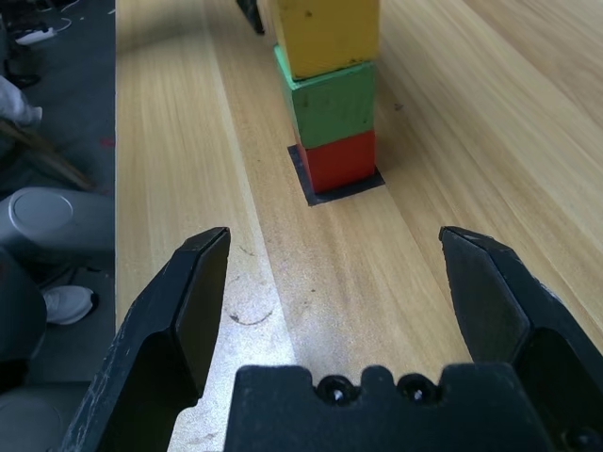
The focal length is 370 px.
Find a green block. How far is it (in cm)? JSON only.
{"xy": [330, 105], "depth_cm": 17.9}
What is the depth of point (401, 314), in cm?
17.7
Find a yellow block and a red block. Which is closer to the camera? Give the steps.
Yellow block: pixel (323, 35), depth ~ 15.5 cm
Red block: pixel (337, 164), depth ~ 21.1 cm
Depths: 15.5 < 21.1
Answer: yellow block
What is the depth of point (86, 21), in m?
2.06
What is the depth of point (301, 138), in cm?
19.1
